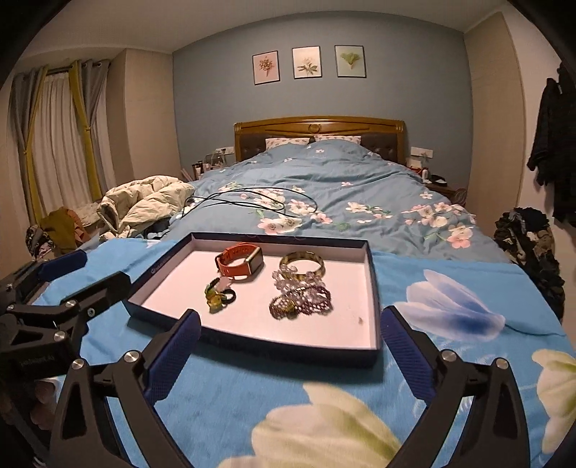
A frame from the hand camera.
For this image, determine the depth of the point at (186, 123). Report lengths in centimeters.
It's about 232 cm away.
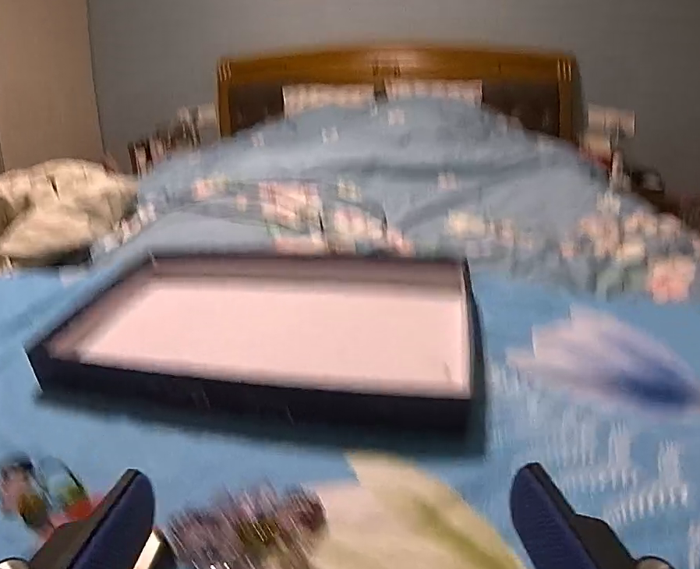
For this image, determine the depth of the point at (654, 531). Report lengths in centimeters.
It's about 17 cm away.
